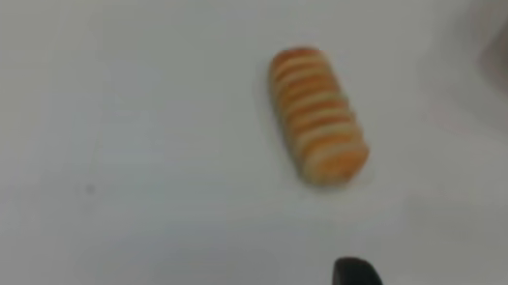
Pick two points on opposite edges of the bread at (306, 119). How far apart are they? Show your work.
Actual size ≈ 6.4 cm
Edges: (282, 131), (348, 101)
Size in the image = √((348 - 282)² + (131 - 101)²) = 72 px
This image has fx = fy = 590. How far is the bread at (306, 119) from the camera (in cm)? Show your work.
Depth = focal length · actual size / size in the image = 590 · 6.4 / 72 = 52.4 cm
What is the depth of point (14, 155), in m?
0.535
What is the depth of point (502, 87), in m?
0.590
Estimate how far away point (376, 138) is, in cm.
55.4
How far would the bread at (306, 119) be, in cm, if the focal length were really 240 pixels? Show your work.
Depth = focal length · actual size / size in the image = 240 · 6.4 / 72 = 21.3 cm
